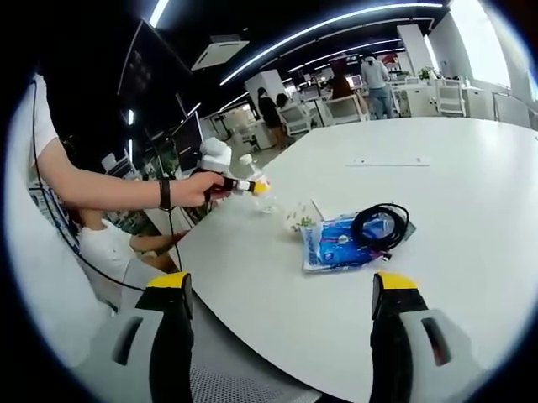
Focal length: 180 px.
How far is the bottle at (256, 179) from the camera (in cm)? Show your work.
Real size: about 17.7 cm
Edges: (246, 155), (270, 213)
Apparent size = sqrt((270 - 246)^2 + (213 - 155)^2) = 63 px
Depth = focal length * real size / apparent size = 180 * 17.7 / 63 = 50.6 cm
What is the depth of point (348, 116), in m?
1.961
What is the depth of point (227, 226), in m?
0.542
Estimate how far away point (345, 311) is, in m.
0.203
